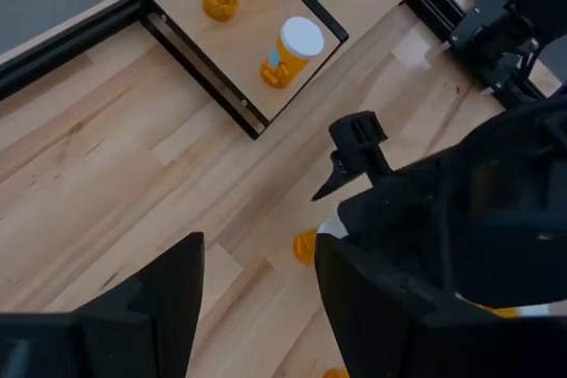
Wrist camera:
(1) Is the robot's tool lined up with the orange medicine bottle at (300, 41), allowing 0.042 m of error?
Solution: No
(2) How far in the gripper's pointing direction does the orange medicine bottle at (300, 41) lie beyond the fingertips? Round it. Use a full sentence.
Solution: Depth-wise, along the approach, the orange medicine bottle at (300, 41) lies in front of the fingers by 26 cm.
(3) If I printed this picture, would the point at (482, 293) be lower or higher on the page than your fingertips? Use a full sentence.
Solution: In the picture, the point at (482, 293) appears lower than the fingertips.
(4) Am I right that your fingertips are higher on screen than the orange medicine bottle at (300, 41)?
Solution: No.
